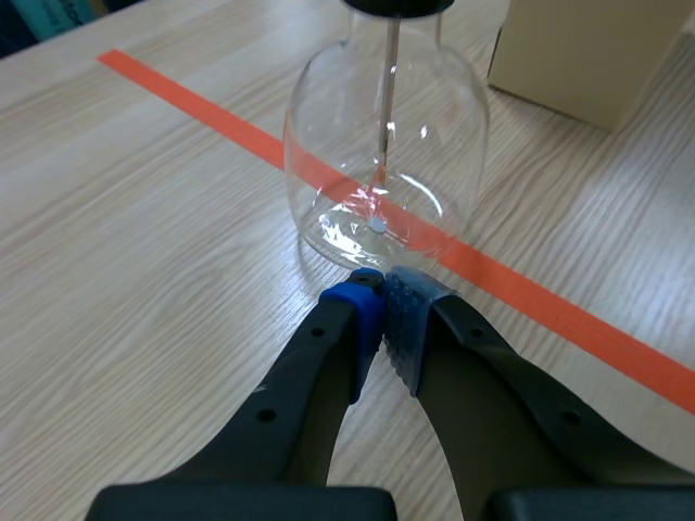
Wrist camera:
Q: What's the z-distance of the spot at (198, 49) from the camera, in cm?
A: Roughly 35 cm
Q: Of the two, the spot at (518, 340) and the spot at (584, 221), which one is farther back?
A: The spot at (584, 221)
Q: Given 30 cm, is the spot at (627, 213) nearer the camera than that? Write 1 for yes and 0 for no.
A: 1
